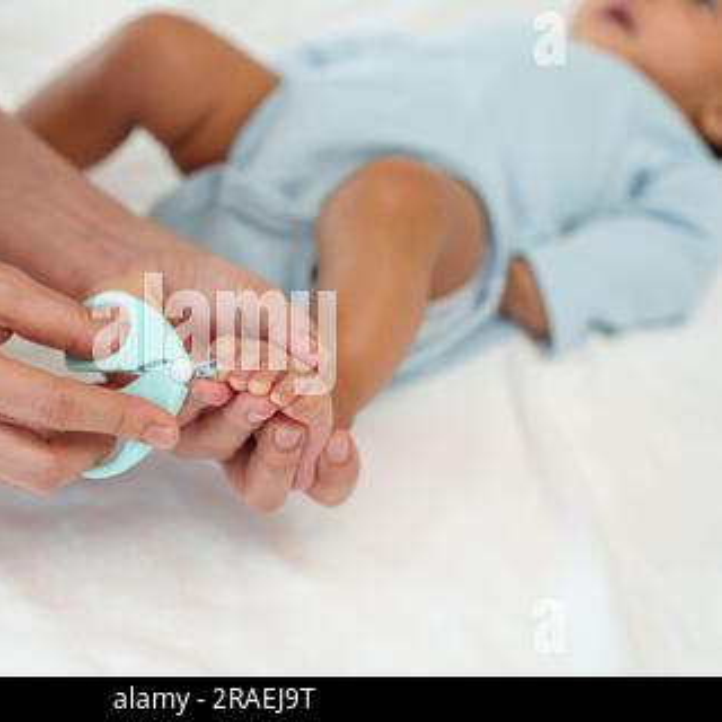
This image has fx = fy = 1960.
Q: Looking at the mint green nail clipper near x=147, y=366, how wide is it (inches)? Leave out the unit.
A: 2.2
